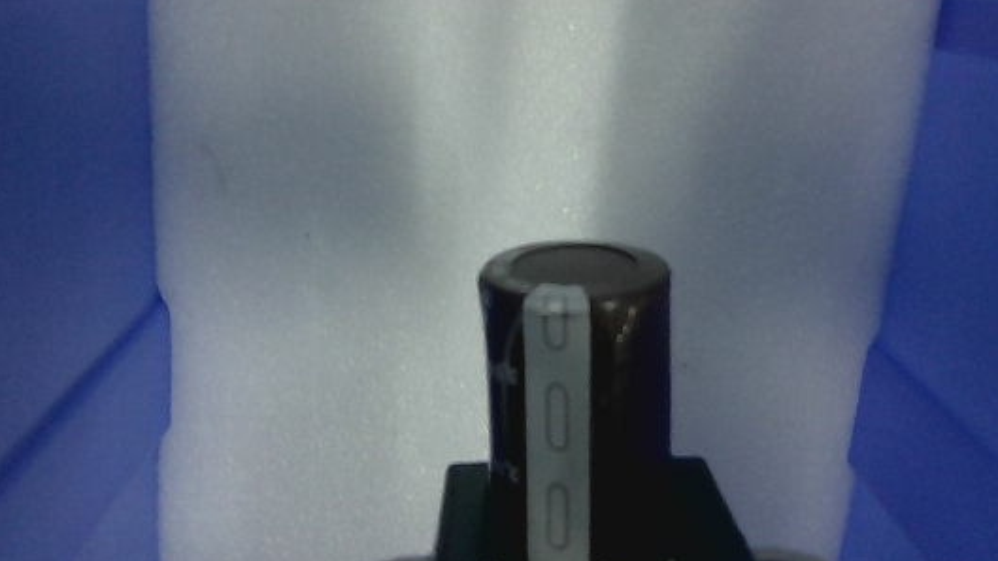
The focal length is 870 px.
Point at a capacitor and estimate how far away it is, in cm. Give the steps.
Pixel: (574, 308)
Endpoints: (491, 425), (668, 425)
Size in pixels = 668 - 491 = 177 px
True size ≈ 2.8 cm
Distance = focal length · true size / size in pixels = 870 · 2.8 / 177 = 13.8 cm
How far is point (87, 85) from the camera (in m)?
0.167
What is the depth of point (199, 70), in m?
0.196
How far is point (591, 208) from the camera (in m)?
0.208
